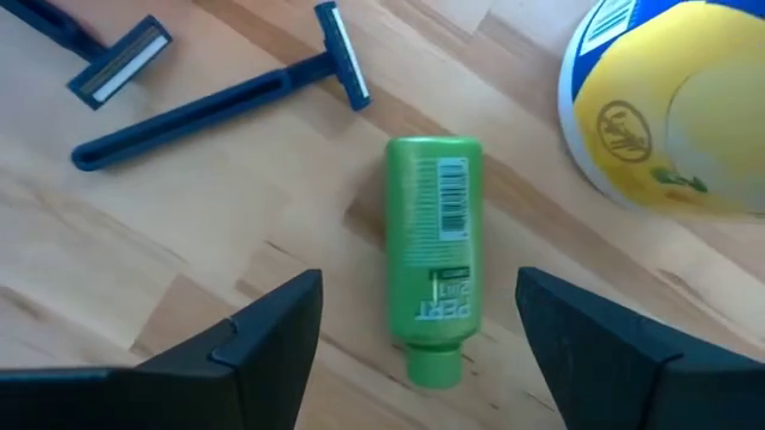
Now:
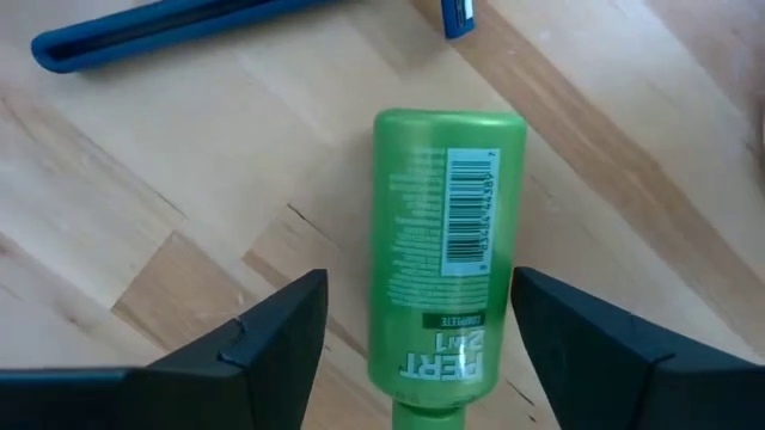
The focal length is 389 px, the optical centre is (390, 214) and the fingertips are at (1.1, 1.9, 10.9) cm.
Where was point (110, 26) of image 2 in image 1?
[124, 136]
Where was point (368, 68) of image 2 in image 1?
[308, 139]
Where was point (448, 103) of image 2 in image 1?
[365, 153]
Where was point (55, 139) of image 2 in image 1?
[82, 220]
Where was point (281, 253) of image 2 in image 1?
[264, 278]
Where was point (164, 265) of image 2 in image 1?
[172, 303]
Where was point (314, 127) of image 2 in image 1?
[277, 185]
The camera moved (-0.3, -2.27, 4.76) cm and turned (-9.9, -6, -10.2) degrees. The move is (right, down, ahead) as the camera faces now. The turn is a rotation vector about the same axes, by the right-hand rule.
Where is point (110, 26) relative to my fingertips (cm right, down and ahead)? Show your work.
Same point in image 1: (124, 136)
Lens distortion: small
With the camera's turn undone = (124, 136) rotated by (9.9, 6, 10.2) degrees = (190, 27)
Parallax in x = 190 - 110 = 80 px
Pixels from centre = 190 - 390 = -200 px
Depth = (focal length * move right - pixels from centre * move ahead) / parallax = (389 * (-0.3) - (-200) * 4.76) / 80 = (-116.7 - (-952)) / 80 = 835.3 / 80 = 10.4 cm
Right of the camera = (x - centre x) * depth / focal length = (110 - 390) * 10.4 / 389 = -7.5 cm
Down from the camera = (y - centre y) * depth / focal length = (26 - 214) * 10.4 / 389 = -5.0 cm
Offset = (right, down, depth) - fingertips = (-7.5, -5.0, 10.4) - (1.1, 1.9, 10.9) = (-8.6, -6.9, -0.5) cm
Would the fingertips close on that exact spot? no
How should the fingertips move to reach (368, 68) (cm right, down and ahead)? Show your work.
Same point in image 1: (308, 139)
Lens distortion: small, but the shift is too small to rely on once the turn is undone
Depth: about 11.1 cm
Right of the camera = (x - centre x) * depth / focal length = (368 - 390) * 11.1 / 389 = -0.6 cm
Down from the camera = (y - centre y) * depth / focal length = (68 - 214) * 11.1 / 389 = -4.2 cm
Offset = (right, down, depth) - fingertips = (-0.6, -4.2, 11.1) - (1.1, 1.9, 10.9) = (-1.7, -6.1, 0.2) cm
Would the fingertips close on that exact spot? no
